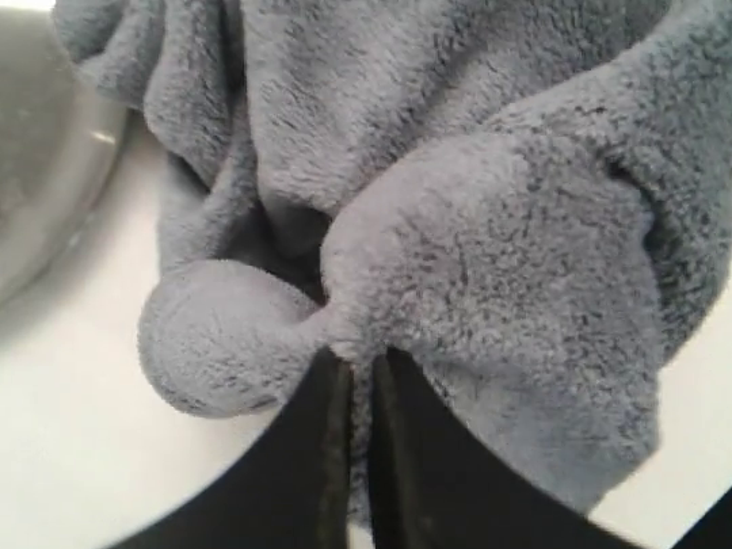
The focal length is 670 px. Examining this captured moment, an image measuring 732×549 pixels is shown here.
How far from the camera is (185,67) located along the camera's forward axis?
0.180 metres

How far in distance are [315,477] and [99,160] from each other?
0.202 m

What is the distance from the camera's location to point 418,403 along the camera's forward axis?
0.310 feet

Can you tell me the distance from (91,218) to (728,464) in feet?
0.879

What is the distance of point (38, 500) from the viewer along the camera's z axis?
0.281 meters

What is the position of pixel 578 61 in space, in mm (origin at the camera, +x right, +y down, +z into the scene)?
(51, -51, 160)

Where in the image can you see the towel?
(466, 153)

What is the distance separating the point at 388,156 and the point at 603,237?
0.183 feet

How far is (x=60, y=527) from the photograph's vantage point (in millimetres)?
283

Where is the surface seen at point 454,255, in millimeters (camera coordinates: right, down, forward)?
(17, -4, 127)

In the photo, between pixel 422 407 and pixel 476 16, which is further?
pixel 476 16

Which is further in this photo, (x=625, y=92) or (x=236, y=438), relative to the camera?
(x=236, y=438)

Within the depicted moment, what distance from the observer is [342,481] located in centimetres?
8.6

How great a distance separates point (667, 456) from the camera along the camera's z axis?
0.273m

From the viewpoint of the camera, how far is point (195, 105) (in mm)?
186

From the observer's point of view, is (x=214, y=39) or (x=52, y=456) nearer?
(x=214, y=39)

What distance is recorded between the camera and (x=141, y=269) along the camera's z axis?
0.853ft
